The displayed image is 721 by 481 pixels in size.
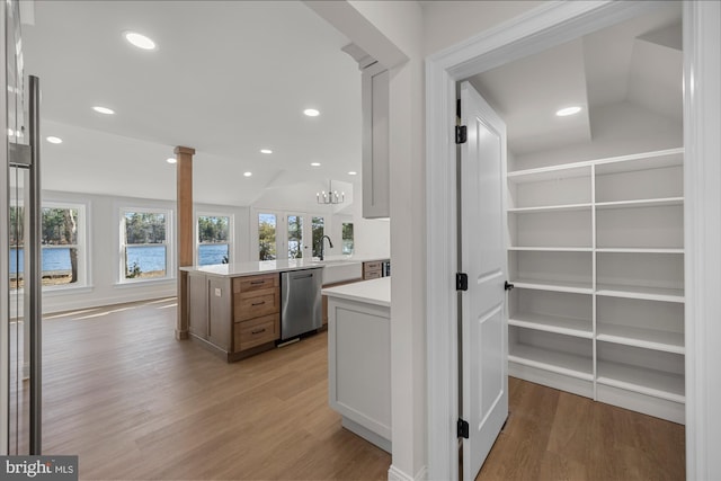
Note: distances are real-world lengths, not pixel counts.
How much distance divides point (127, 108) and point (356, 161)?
302 cm

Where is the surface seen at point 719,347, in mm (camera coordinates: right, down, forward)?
(990, 295, 887)

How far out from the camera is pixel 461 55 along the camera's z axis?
4.49 feet

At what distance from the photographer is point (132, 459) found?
5.82 ft

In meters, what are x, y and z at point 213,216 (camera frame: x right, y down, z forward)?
(-3.26, -0.52, 7.13)

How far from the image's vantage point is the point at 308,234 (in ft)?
28.7

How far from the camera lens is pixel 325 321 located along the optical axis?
13.3 ft

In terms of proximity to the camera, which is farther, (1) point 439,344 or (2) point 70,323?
(2) point 70,323

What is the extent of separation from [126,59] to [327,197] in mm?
6219

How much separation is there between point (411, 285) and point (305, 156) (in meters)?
3.70

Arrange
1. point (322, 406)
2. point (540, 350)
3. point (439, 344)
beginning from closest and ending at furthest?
1. point (439, 344)
2. point (322, 406)
3. point (540, 350)

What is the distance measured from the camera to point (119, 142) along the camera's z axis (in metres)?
4.52

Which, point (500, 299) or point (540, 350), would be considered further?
point (540, 350)

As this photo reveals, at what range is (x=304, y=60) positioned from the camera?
2.08m

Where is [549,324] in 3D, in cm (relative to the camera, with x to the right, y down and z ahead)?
(153, 68, 260)

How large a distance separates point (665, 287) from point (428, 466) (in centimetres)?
222

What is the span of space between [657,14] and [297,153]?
3.86 m

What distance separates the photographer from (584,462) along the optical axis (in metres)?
1.75

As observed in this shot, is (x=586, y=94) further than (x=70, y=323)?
No

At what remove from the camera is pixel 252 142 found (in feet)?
13.0

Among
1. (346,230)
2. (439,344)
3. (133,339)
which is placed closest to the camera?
(439,344)

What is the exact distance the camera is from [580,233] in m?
2.76

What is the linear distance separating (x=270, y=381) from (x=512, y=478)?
6.16 ft
